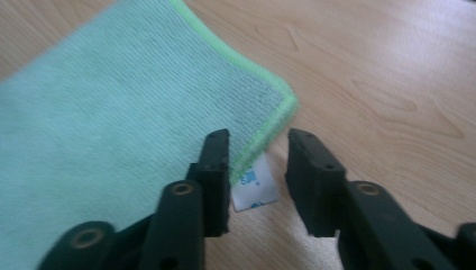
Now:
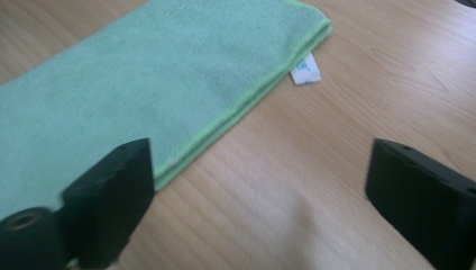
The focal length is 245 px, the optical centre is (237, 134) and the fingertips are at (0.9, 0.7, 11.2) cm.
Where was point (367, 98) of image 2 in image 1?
[354, 164]
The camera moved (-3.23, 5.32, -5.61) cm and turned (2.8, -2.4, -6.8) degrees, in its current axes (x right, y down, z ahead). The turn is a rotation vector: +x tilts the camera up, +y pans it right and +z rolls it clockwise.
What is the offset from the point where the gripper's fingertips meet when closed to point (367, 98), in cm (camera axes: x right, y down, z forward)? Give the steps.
In image 1: (354, 164)
Lens distortion: small
With the camera's turn undone = (354, 164) rotated by (-2.8, 2.4, 6.8) degrees = (363, 192)
Parallax in y = 192 - 98 = 94 px
Pixels from centre = 192 - 134 = 58 px
Depth = (focal length · move down - pixels from centre · move ahead) / parallax = (245 · 5.32 - 58 · (-5.61)) / 94 = (1303.4 - (-325.38)) / 94 = 1628.78 / 94 = 17.3 cm
Right of the camera = (x - centre x) · depth / focal length = (367 - 237) · 17.3 / 245 = 9.2 cm
Down from the camera = (y - centre y) · depth / focal length = (98 - 134) · 17.3 / 245 = -2.5 cm
From the fingertips = (right, down, depth) - fingertips = (9.2, -2.5, 17.3) - (0.9, 0.7, 11.2) = (8.3, -3.2, 6.1) cm
Between the fingers? no
